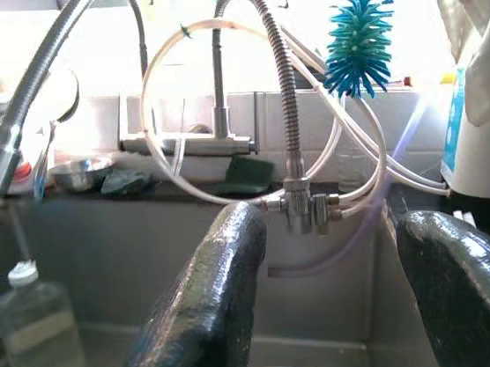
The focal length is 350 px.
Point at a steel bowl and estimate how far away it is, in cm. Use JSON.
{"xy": [81, 175], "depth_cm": 47.4}
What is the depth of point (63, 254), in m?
0.506
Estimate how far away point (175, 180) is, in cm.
42.5
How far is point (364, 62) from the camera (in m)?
0.290
